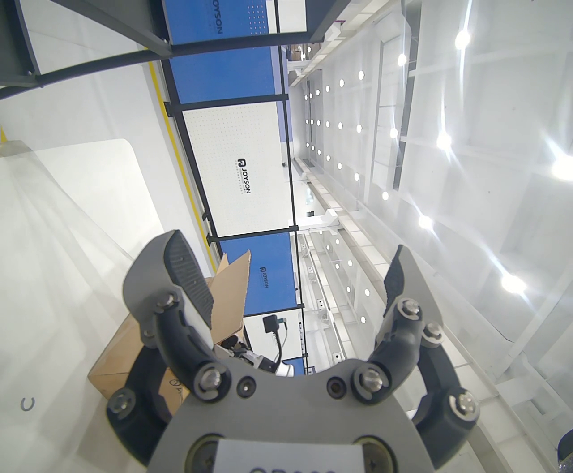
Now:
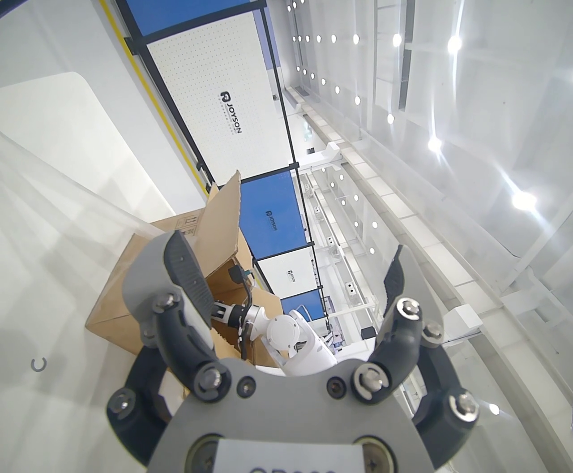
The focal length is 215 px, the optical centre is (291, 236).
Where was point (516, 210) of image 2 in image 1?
[506, 292]
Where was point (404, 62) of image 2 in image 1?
[399, 151]
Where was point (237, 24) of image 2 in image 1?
[261, 106]
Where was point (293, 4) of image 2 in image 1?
[310, 95]
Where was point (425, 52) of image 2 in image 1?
[417, 145]
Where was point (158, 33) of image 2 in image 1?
[194, 104]
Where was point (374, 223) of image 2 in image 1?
[366, 291]
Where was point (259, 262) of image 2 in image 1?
[246, 319]
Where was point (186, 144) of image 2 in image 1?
[198, 196]
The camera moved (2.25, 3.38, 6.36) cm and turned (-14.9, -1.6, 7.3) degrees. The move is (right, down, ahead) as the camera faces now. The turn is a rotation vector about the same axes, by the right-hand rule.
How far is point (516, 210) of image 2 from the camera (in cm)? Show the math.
Match in image 1: (506, 292)
Lens distortion: too large to triangulate
Estimated depth: about 370.5 cm
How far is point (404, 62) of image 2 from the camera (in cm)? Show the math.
Match in image 1: (399, 151)
Lens distortion: too large to triangulate
Estimated depth: about 470.0 cm
